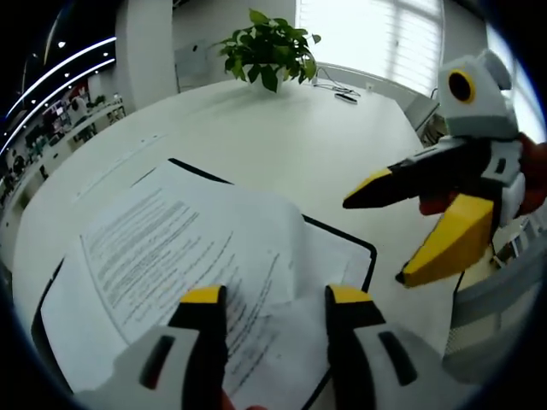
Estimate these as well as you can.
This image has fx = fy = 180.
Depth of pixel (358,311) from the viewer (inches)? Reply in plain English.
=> Pixel (358,311) appears at a camera distance of 3.0 in.
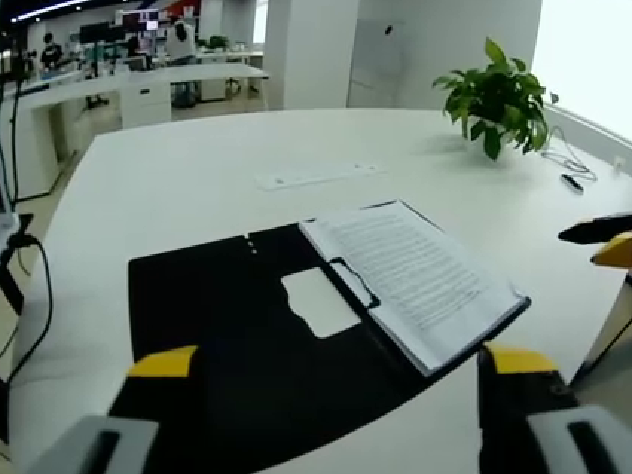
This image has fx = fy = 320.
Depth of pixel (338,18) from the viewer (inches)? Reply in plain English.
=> Pixel (338,18) appears at a camera distance of 98.1 in.
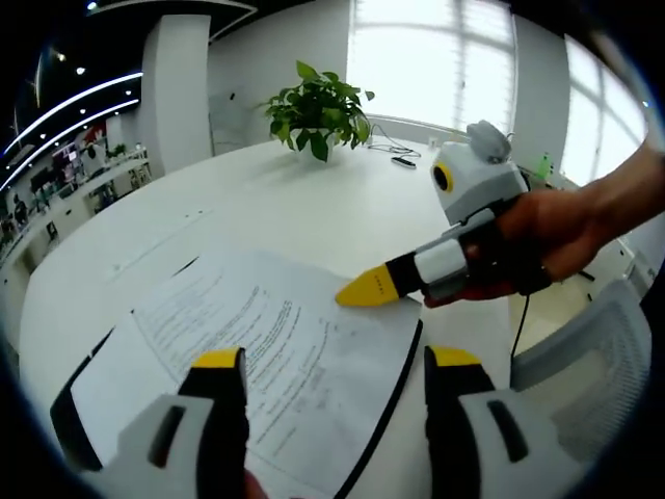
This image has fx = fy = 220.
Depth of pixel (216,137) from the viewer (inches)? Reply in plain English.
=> Pixel (216,137) appears at a camera distance of 109.7 in.
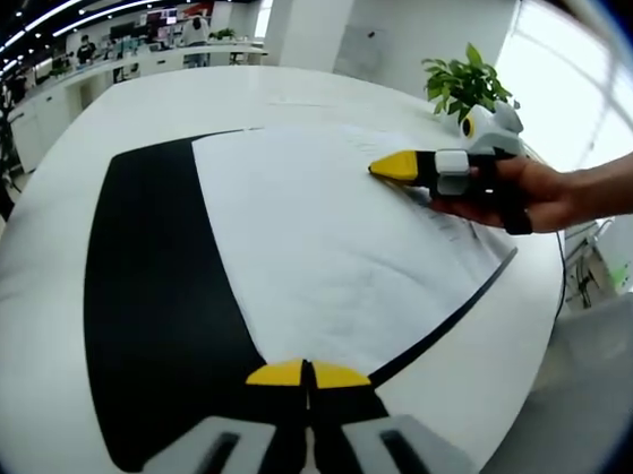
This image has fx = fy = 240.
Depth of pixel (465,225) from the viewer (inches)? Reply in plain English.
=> Pixel (465,225) appears at a camera distance of 9.7 in.
